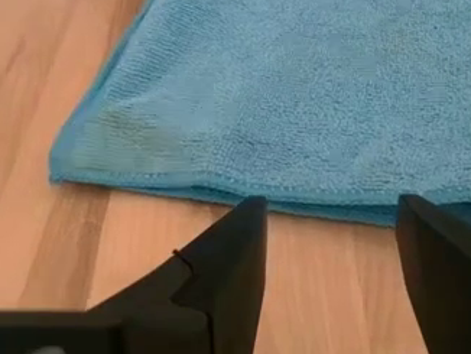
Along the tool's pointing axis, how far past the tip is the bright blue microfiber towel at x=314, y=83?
10.5 cm
